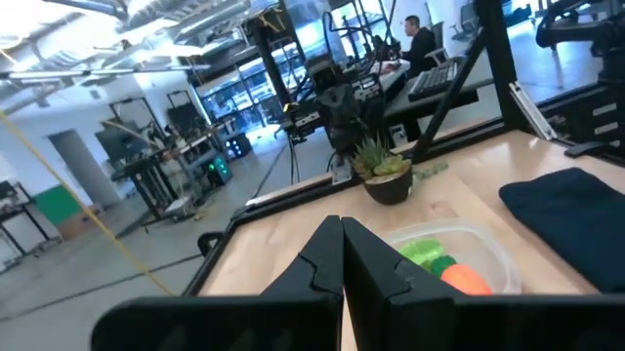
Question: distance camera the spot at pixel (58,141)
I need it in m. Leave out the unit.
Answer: 5.123

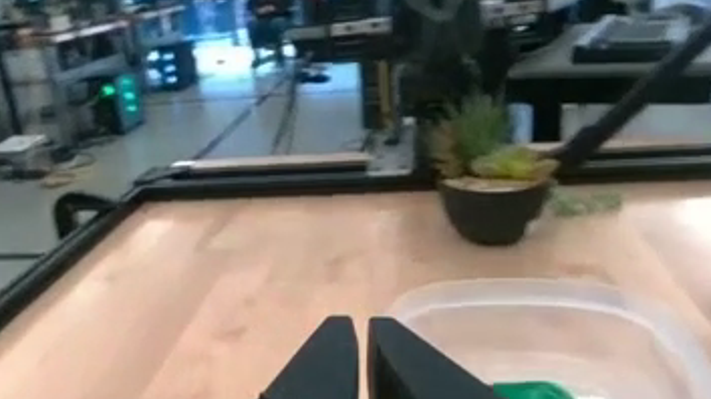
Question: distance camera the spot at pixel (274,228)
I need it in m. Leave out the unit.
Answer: 0.685

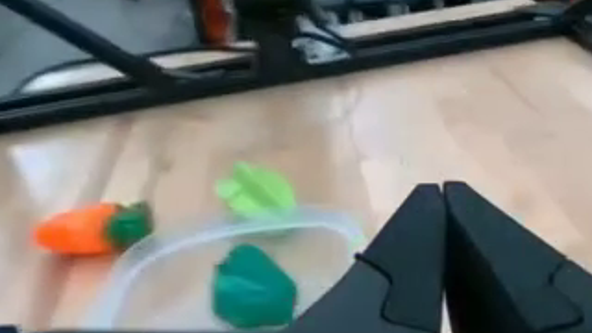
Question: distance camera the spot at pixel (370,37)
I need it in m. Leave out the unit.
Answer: 0.830

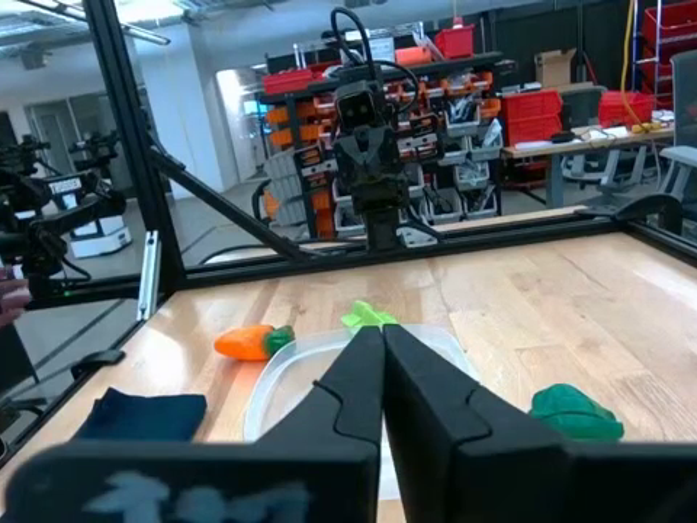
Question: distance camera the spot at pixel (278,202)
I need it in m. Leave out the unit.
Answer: 3.388

